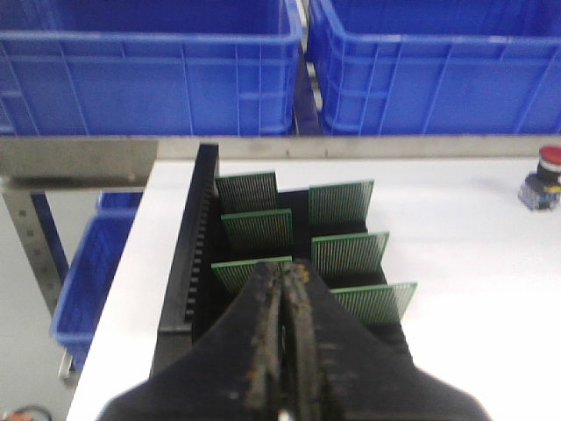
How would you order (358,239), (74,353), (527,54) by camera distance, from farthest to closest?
1. (74,353)
2. (527,54)
3. (358,239)

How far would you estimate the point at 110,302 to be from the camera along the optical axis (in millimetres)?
396

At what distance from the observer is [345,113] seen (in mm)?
596

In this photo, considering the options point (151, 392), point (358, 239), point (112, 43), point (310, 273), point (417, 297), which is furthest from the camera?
point (112, 43)

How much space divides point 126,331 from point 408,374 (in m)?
0.354

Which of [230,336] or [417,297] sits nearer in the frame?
[230,336]

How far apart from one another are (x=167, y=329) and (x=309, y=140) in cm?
39.4

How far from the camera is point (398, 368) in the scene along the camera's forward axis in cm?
6.6

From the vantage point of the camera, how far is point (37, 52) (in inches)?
19.81

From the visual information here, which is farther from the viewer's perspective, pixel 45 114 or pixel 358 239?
pixel 45 114

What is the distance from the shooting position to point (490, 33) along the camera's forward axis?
33.13 inches

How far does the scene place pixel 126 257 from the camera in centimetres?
44.3

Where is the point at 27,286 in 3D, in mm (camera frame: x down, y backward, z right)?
(287, -1305, -763)

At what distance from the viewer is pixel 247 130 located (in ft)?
1.970

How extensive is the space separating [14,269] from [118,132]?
3.414 feet

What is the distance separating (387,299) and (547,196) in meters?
0.331

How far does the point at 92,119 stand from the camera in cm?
57.3

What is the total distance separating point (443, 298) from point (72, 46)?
487 millimetres

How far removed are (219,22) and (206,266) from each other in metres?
0.587

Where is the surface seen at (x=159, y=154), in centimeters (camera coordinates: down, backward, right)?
(-5.1, -60.5, -17.2)

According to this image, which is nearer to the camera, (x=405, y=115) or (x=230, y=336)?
(x=230, y=336)

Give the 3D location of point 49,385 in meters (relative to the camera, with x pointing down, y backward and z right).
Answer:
(0.472, -1.052, -0.563)

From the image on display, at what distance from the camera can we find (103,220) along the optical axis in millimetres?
991
